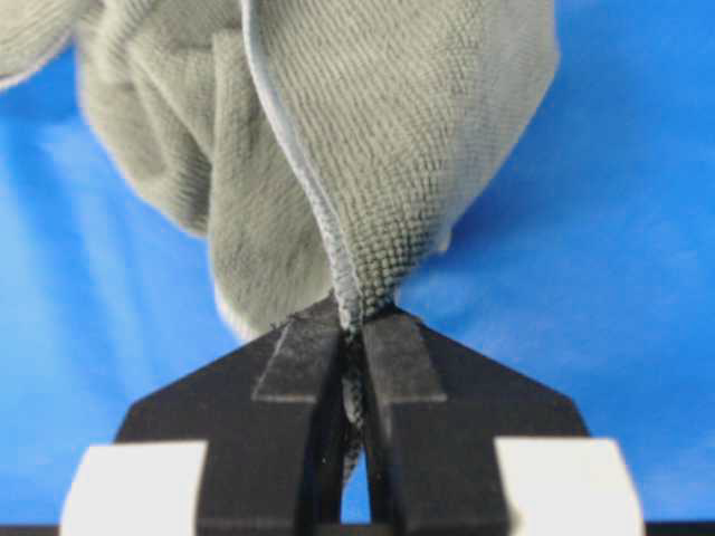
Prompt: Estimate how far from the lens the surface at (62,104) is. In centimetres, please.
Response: approx. 26.9 cm

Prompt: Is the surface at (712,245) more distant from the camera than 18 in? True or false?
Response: false

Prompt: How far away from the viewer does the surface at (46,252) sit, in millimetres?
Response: approx. 269 mm

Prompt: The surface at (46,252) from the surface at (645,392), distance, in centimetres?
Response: approx. 21.8 cm

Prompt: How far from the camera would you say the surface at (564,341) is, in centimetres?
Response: approx. 24.7 cm

